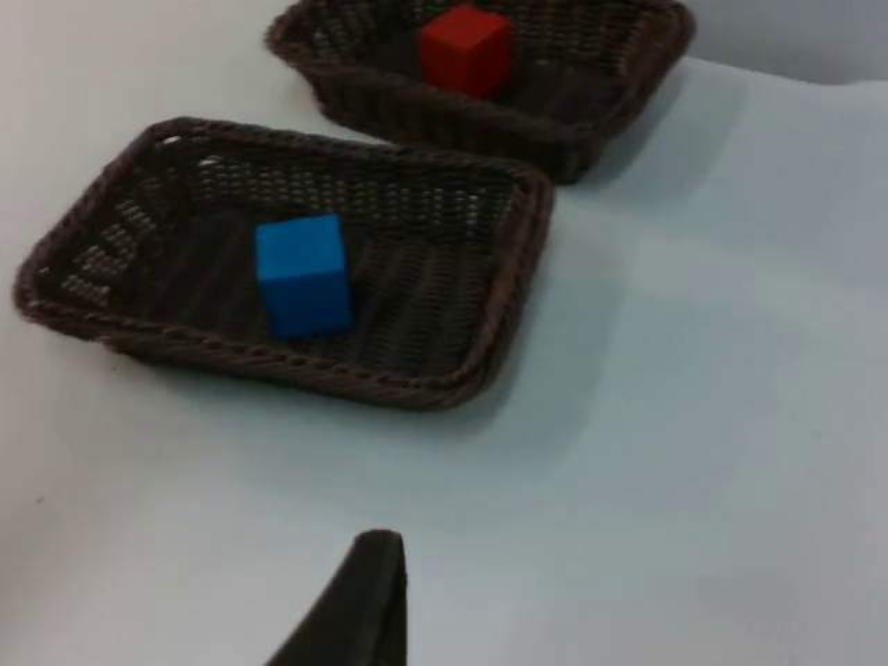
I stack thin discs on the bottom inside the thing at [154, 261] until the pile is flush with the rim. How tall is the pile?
0.05 meters
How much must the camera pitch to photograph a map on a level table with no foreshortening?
43 deg
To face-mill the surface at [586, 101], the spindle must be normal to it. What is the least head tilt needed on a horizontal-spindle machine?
89 deg
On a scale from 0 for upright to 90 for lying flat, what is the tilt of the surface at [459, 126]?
23 deg
